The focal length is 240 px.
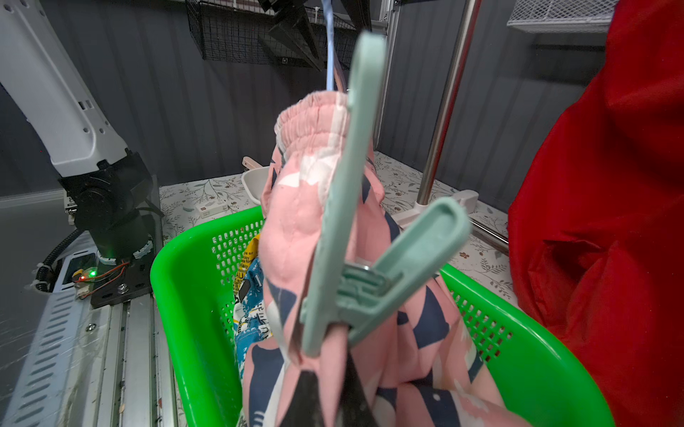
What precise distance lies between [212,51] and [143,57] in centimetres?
14.2

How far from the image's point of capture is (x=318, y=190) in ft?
0.274

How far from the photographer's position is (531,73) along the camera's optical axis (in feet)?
1.715

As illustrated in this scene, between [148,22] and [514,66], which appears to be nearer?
[148,22]

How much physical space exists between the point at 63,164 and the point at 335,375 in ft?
1.249

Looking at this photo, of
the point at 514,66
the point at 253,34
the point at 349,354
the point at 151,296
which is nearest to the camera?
the point at 349,354

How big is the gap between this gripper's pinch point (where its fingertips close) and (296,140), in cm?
8.1

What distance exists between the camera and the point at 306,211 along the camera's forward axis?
0.083m

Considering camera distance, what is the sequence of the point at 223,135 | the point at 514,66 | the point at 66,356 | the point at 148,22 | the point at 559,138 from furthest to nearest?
the point at 223,135
the point at 514,66
the point at 148,22
the point at 559,138
the point at 66,356

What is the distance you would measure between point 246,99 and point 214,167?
0.200 m

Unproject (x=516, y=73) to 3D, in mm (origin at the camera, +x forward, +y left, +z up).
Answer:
(545, -424, 291)

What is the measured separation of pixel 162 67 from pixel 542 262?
2.580 ft

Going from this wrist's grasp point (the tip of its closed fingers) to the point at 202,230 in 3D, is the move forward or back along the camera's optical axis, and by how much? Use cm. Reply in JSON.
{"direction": "forward", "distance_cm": 20.7}

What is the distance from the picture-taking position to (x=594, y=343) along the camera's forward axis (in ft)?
0.690

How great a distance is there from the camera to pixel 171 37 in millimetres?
531

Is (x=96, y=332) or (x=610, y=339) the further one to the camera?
(x=96, y=332)

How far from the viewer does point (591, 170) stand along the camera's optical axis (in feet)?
1.066

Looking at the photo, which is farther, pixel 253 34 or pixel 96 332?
pixel 253 34

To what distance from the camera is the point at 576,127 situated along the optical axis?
1.124 feet

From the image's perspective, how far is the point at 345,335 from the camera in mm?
69

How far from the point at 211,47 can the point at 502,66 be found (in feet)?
2.227

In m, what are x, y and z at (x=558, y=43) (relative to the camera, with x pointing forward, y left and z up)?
(0.479, -0.457, 0.310)

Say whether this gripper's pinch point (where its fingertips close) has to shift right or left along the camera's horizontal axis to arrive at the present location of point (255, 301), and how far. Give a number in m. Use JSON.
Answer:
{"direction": "left", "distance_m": 0.091}

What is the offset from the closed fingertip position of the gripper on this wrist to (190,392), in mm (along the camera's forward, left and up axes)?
(64, 95, -63)

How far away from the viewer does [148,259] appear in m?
0.375

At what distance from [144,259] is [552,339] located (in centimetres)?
51.0

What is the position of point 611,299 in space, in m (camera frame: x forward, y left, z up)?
(0.217, -0.254, -0.076)
